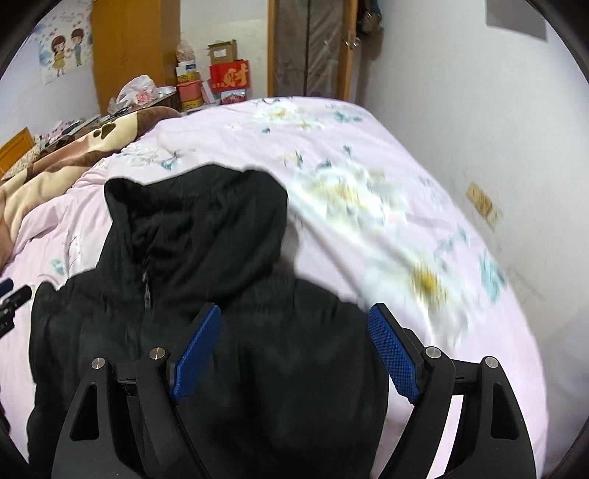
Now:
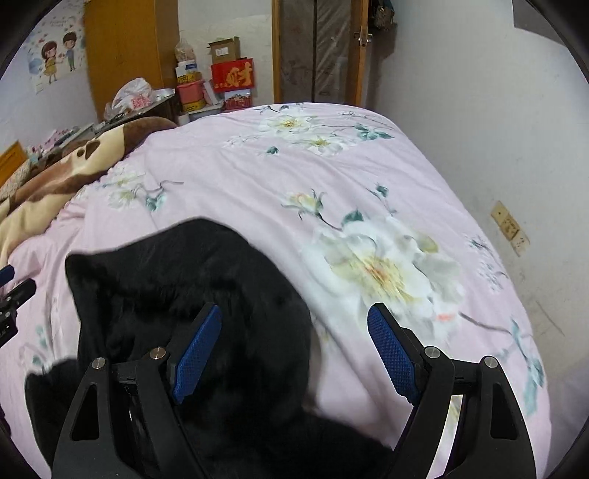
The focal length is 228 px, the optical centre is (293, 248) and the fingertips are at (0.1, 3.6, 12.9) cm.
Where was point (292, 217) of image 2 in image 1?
[280, 166]
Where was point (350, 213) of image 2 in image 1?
[322, 163]
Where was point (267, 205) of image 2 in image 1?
[262, 160]
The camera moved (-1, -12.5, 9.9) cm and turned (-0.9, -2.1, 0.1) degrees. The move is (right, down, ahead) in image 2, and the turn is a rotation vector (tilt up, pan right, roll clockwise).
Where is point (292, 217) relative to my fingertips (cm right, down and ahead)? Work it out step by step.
Same point in image 1: (280, 166)
Lens distortion: too large to triangulate
Depth by eye ≈ 33.6 cm
Right of the camera ≈ 0.0 cm
Down from the camera ≈ -4.5 cm
From the fingertips = (right, down, depth) − fingertips = (0.0, -4.5, 33.6) − (0.1, 3.6, 12.9) = (-0.1, -8.1, 20.7) cm
Is that point where the fingertips would close? no
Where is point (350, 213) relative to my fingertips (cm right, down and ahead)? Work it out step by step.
Same point in image 1: (322, 163)
Lens distortion: too large to triangulate
Depth by eye ≈ 32.7 cm
Right of the camera ≈ 8.5 cm
Down from the camera ≈ -5.1 cm
From the fingertips = (right, down, depth) − fingertips = (8.5, -5.1, 32.7) − (0.1, 3.6, 12.9) = (8.4, -8.7, 19.8) cm
Is that point where the fingertips would close? no
